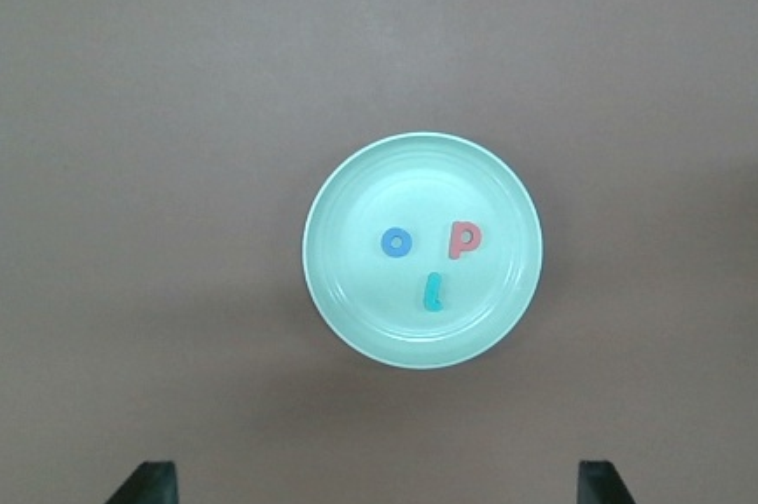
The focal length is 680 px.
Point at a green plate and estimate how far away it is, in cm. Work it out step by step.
Pixel: (423, 231)
Edges: (303, 250), (542, 250)
Size in pixels = 542 - 303 = 239 px
Physical size ≈ 19.8 cm
Distance = focal length × physical size / size in pixels = 680 × 19.8 / 239 = 56.3 cm
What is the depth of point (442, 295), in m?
0.58
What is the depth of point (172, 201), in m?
0.56
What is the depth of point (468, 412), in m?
0.60
